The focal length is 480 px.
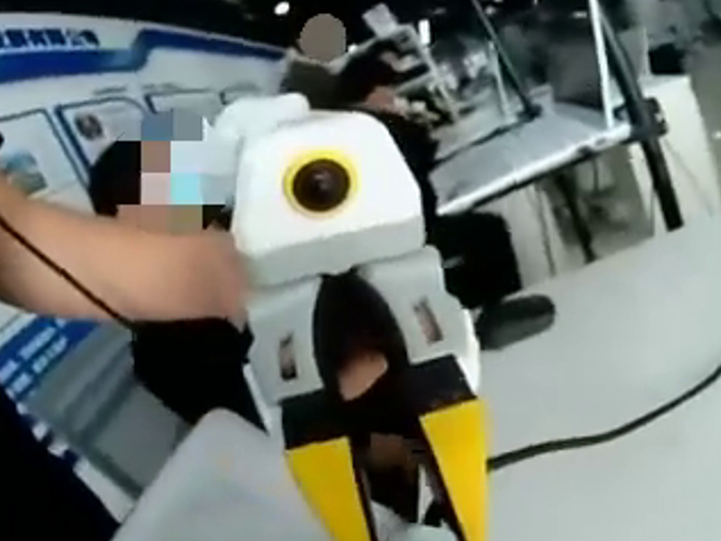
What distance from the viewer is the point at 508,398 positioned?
420mm

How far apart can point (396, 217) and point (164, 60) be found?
2.83 meters

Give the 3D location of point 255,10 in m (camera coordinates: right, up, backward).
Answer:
(-0.940, 2.293, -3.690)

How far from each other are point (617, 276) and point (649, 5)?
15.295ft

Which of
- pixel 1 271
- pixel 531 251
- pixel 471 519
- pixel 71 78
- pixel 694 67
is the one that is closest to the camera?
pixel 471 519

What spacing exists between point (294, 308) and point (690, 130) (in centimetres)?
197.2

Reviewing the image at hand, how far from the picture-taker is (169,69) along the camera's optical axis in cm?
245.8

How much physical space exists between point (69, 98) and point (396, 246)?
6.949 ft

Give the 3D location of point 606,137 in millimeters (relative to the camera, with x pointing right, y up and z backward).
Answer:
(282, 169, -503)

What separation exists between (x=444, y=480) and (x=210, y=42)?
3.54m

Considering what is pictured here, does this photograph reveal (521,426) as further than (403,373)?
Yes

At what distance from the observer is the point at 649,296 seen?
1.450 feet

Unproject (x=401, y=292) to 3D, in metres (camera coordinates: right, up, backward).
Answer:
(0.016, -0.008, -0.190)

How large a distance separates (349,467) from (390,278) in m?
0.09

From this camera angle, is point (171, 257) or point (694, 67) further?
point (694, 67)

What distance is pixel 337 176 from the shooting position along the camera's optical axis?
0.18 metres

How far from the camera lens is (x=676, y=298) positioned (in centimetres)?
41.4

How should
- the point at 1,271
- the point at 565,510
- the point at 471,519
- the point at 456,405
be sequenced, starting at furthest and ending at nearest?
the point at 1,271 > the point at 565,510 > the point at 456,405 > the point at 471,519

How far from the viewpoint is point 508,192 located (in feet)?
1.84

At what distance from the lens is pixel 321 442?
0.459 ft

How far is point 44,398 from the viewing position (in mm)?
1144

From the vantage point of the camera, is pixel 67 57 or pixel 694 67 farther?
pixel 694 67

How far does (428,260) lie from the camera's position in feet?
0.66
